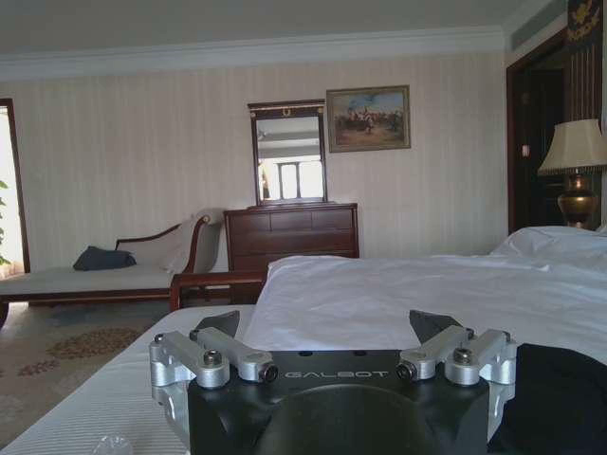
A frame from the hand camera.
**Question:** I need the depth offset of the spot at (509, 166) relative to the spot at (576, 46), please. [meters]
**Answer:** ~1.0 m

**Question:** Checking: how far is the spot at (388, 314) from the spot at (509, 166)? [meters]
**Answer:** ~3.4 m

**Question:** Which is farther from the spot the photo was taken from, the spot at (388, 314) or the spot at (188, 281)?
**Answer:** the spot at (188, 281)

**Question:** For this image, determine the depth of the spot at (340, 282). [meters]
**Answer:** ~1.2 m

